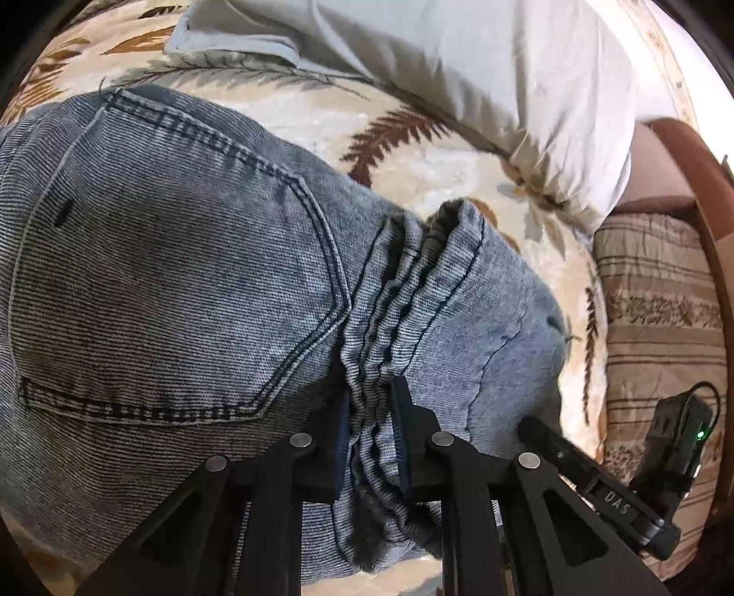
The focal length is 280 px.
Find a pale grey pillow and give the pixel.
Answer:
(459, 60)

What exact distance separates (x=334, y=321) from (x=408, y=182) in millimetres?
113

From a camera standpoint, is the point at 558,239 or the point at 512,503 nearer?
the point at 512,503

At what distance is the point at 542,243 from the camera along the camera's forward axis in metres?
0.270

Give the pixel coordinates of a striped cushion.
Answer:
(661, 321)

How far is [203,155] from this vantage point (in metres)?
0.093

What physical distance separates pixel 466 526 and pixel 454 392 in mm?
94

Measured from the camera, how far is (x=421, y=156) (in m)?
0.190

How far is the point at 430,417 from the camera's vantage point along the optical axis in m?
0.090

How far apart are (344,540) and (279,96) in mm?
250

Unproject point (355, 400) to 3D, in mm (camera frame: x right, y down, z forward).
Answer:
(-7, 35, 112)

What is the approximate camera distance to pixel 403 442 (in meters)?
0.080

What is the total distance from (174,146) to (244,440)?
0.126 m

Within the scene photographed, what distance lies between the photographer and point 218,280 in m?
0.097

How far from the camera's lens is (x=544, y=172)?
283 millimetres

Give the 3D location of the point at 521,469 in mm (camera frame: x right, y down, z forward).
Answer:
(41, 42, 61)

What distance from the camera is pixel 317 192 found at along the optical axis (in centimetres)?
12.1

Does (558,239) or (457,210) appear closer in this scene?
(457,210)

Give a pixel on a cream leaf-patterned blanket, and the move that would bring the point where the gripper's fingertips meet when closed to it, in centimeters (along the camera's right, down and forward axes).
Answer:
(427, 174), offset (4.0, -13.5, 5.4)

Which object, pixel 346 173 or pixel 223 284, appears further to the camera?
pixel 346 173
